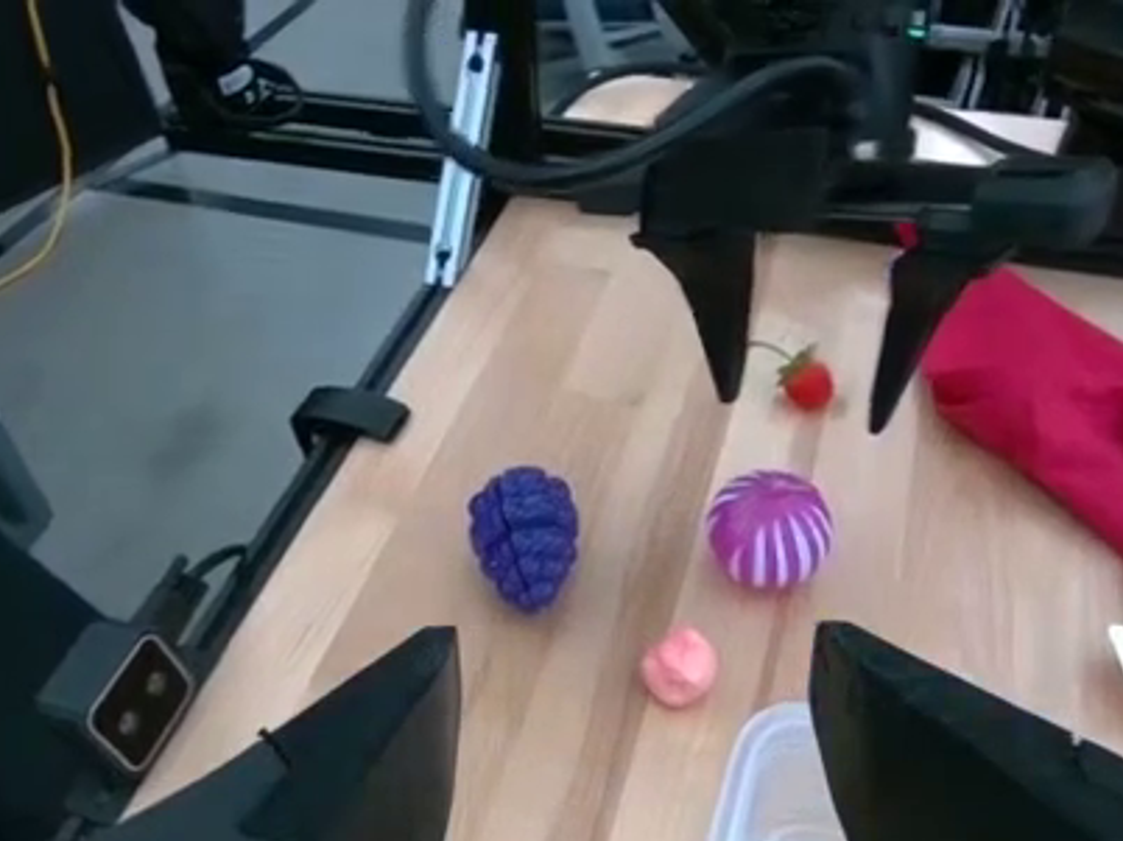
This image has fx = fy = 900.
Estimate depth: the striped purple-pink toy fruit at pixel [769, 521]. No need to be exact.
~377 mm
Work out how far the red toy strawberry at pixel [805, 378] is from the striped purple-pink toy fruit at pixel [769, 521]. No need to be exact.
~123 mm
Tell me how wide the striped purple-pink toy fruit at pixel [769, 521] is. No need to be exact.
~51 mm
